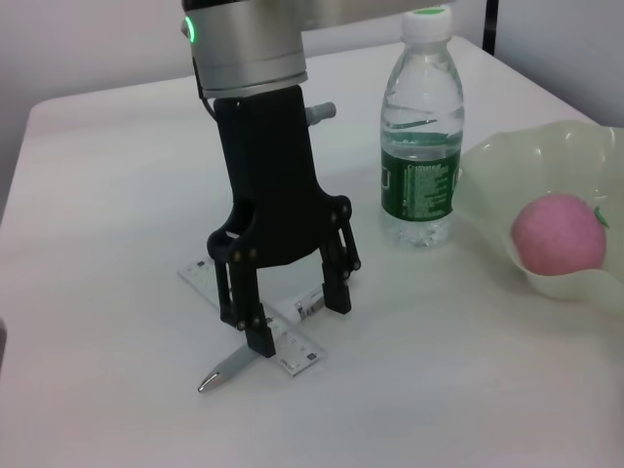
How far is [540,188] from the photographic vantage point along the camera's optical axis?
1.640ft

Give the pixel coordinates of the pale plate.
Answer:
(585, 283)

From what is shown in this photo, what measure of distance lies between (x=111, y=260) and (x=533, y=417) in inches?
13.17

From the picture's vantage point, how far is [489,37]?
0.857m

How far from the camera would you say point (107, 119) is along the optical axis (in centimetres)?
70.2

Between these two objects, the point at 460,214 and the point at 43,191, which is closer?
the point at 460,214

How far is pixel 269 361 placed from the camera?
0.385 metres

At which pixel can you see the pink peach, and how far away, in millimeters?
(558, 235), 390 millimeters

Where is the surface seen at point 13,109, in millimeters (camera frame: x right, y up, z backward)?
(-396, 163, -773)

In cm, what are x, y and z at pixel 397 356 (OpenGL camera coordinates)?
(5.1, -7.8, -38.2)

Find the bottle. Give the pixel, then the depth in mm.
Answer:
(419,146), 416 mm

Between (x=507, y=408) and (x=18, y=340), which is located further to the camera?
(x=18, y=340)

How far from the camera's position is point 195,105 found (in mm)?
717

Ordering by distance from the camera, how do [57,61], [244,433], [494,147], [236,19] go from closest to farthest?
[236,19] → [244,433] → [494,147] → [57,61]

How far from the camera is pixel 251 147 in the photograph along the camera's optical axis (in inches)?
11.97

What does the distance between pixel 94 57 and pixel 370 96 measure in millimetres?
359

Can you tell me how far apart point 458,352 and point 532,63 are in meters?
0.510

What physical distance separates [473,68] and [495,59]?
1.56 inches

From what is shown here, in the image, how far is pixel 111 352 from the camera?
401 mm

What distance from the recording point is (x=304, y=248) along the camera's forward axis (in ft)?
1.107
